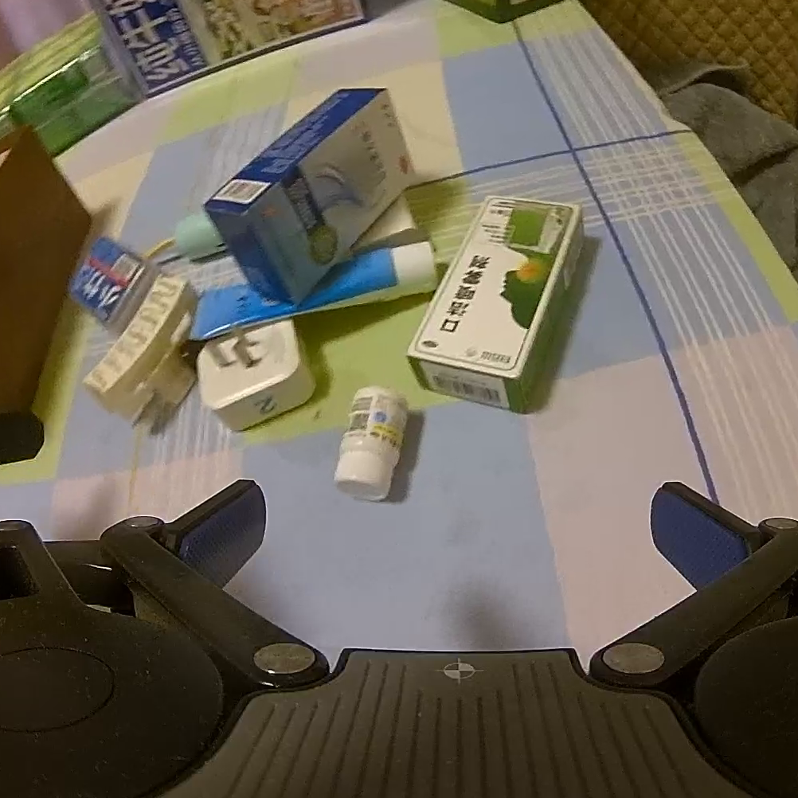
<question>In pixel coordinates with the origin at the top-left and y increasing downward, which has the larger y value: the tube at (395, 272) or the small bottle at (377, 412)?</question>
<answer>The small bottle</answer>
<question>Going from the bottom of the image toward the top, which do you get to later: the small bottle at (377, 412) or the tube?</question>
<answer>The tube</answer>
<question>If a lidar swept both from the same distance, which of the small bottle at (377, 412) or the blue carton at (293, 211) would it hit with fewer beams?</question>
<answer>The small bottle</answer>
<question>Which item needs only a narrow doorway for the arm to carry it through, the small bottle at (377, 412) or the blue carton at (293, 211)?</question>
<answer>The small bottle</answer>
